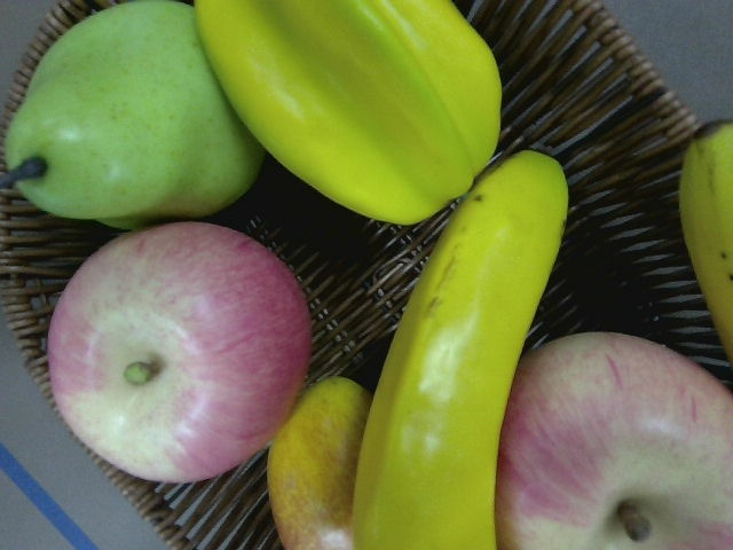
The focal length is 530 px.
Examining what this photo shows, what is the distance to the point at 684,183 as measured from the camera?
0.469 feet

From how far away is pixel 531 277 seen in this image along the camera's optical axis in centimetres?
14.6

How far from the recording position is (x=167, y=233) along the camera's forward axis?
158 millimetres

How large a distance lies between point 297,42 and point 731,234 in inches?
4.74

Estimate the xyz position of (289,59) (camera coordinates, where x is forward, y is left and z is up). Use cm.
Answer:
(14.3, 2.1, 5.8)

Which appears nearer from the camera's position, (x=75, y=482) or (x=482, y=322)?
(x=482, y=322)

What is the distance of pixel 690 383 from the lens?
0.460 feet

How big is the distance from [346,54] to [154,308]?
87 millimetres

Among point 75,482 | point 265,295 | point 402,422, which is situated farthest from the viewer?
point 75,482

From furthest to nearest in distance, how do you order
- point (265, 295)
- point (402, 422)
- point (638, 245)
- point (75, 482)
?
point (75, 482) → point (638, 245) → point (265, 295) → point (402, 422)

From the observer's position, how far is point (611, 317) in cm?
20.3

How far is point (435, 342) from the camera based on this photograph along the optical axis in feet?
0.442

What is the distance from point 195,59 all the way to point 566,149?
126 millimetres

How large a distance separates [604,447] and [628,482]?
0.036ft

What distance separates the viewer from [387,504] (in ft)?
0.425

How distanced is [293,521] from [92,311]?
86 millimetres

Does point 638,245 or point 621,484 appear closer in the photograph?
point 621,484

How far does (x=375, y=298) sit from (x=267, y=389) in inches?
2.88

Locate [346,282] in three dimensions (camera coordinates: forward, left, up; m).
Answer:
(0.218, 0.008, -0.004)

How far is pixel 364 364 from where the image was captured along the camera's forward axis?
8.74 inches

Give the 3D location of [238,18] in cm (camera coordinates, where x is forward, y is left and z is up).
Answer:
(14.3, 3.5, 6.9)

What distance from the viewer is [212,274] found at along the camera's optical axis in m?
0.151

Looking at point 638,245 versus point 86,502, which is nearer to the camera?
point 638,245
